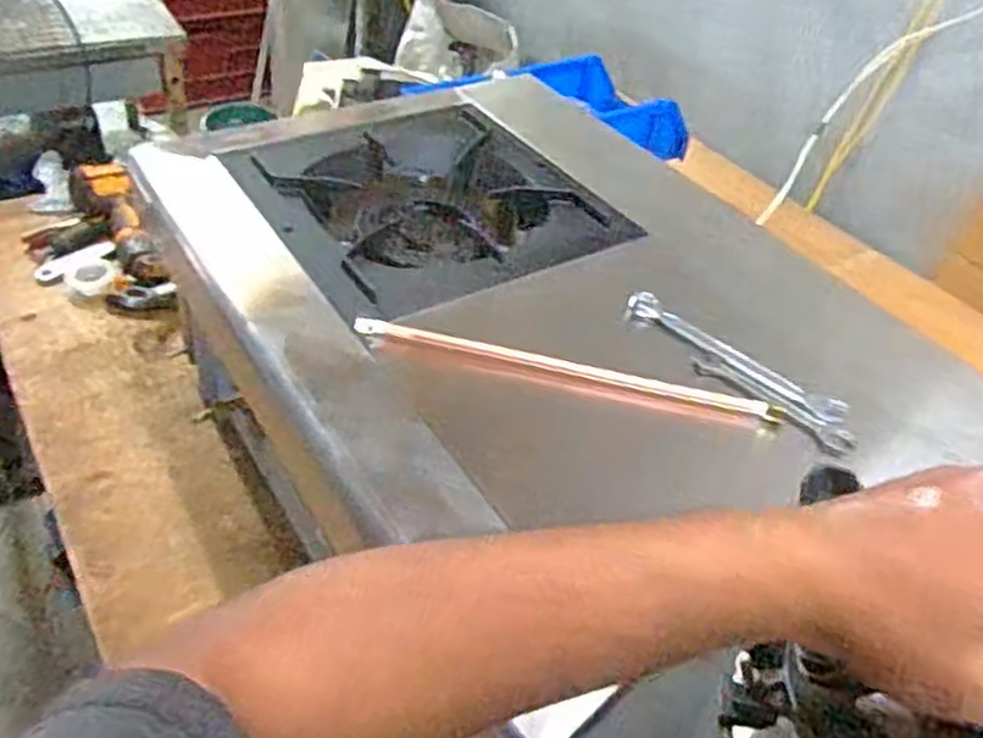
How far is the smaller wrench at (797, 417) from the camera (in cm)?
59.3
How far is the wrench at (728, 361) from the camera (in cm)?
62.5
